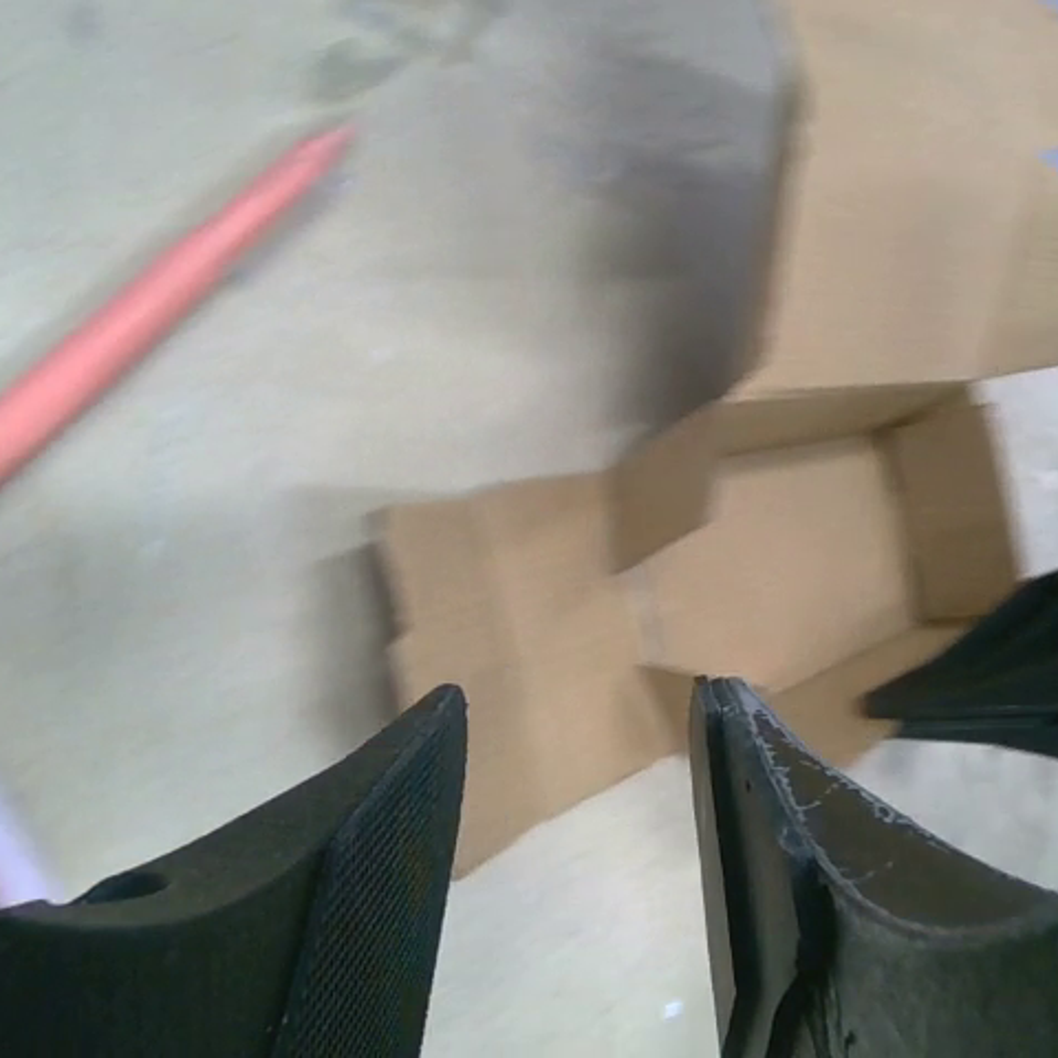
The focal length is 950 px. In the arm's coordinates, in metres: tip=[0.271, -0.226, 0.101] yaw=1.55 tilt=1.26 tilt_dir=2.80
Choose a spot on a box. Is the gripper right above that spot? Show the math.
Box: pixel (781, 552)
Spot straight below the gripper: (311, 727)
Gap right in the picture ≈ 0.177 m
Gap up in the picture ≈ 0.077 m
Picture right, in the arm's axes = (cos(yaw), sin(yaw)) = (cos(1.55), sin(1.55)) = (0.021, 1.000)
Picture up, in the arm's axes = (-sin(yaw), cos(yaw)) = (-1.000, 0.021)
Move = gap right × picture right + gap up × picture up = 0.177 × (0.021, 1.000) + 0.077 × (-1.000, 0.021) = (-0.073, 0.179) m
Goal = tip + move = (0.271, -0.226) + (-0.073, 0.179) = (0.198, -0.047) m
Distance to move = √((-0.073)² + 0.179²) = 0.193 m
Lined up (within 0.02 m)? 0.193 ≥ 0.02, so no
